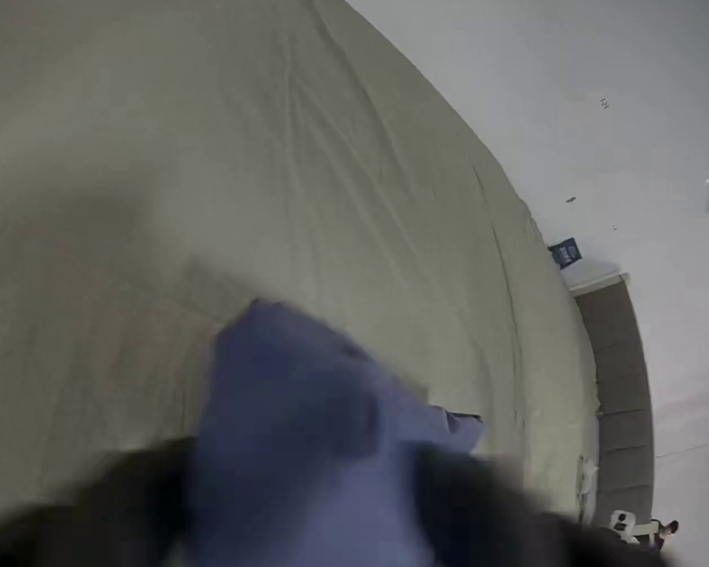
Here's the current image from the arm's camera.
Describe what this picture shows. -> A wide-angle view from a gripper shows its blurry dark fingers around a bluish-purple cloth above a large, wrinkled greenish-beige sheet, with a padded grey panel, a pale floor or wall and a distant person at the right.
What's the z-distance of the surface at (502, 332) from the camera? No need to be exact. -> 17 inches
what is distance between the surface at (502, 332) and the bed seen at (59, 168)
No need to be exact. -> 20 inches
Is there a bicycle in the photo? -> No, there is no bicycle in the photo.
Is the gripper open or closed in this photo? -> Open, around some cloth
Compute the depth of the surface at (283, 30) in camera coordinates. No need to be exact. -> 12 inches
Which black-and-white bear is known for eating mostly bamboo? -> The giant panda eats mostly bamboo.
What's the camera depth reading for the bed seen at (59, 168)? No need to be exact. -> 4 inches
